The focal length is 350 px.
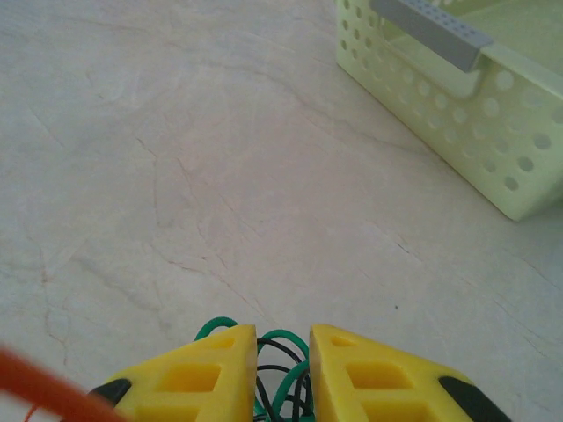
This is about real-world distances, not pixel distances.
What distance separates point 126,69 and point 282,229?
0.732 ft

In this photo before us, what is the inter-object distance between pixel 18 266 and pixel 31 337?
46 mm

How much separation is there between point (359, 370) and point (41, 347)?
16.8cm

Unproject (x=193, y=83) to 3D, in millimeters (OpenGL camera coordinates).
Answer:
(-70, 108, -289)

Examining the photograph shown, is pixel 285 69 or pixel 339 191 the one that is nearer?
pixel 339 191

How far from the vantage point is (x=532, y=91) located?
0.484 feet

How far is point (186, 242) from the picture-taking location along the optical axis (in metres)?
0.199

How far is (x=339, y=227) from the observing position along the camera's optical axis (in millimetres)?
200

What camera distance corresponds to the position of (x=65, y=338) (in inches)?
6.72

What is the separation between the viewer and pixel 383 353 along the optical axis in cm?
7.2

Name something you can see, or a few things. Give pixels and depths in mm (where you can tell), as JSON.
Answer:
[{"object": "blurred orange-red cable", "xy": [35, 382]}, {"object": "yellow-green basket", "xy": [457, 105], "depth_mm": 190}]

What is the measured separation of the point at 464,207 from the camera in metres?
0.203

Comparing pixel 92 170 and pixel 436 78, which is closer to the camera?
pixel 436 78

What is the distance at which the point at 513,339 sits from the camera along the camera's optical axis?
159 mm

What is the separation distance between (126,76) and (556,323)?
34.5 centimetres

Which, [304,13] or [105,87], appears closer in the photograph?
[105,87]

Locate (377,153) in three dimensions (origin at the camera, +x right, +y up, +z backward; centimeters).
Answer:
(6.7, 4.0, -23.2)

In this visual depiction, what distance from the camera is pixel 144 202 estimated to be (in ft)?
0.716
